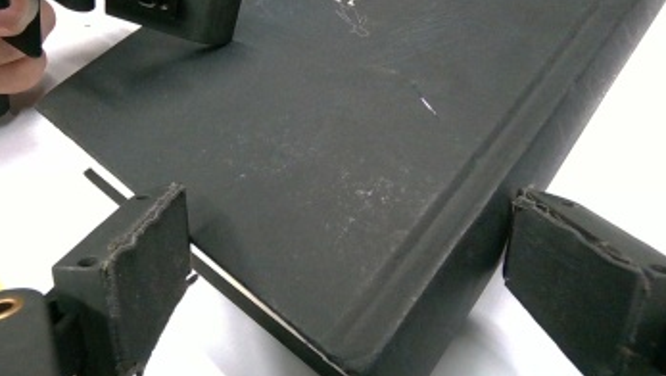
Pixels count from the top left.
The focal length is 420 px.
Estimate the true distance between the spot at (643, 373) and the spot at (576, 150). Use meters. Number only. 0.107
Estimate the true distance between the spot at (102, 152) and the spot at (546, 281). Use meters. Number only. 0.133
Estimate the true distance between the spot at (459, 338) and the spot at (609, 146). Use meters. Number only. 0.092
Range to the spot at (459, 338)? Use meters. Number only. 0.125
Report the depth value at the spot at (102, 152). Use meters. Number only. 0.136
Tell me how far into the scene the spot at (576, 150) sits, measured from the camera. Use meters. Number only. 0.157
